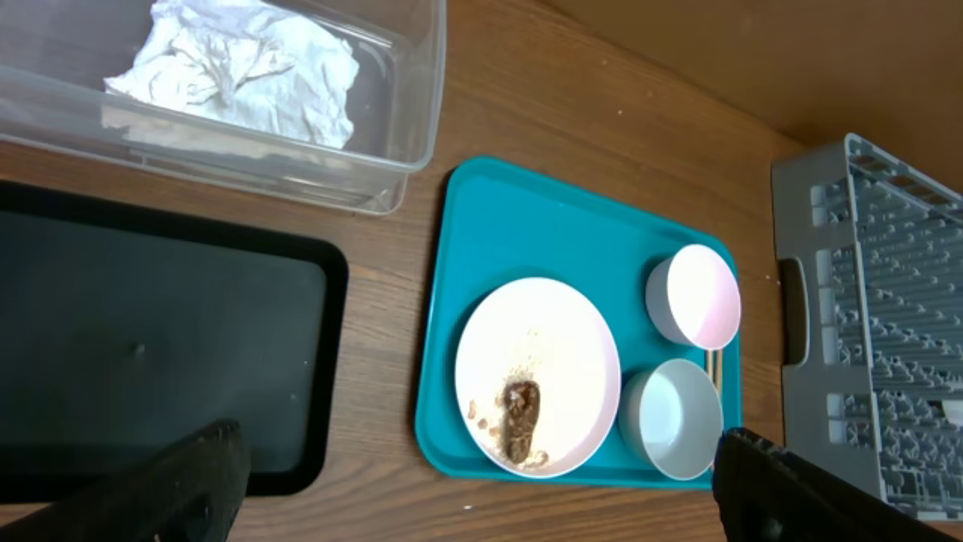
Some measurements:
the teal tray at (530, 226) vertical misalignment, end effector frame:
11.3 cm down.
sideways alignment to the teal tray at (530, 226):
4.9 cm to the right.
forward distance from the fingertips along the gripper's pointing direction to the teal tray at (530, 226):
41.6 cm.
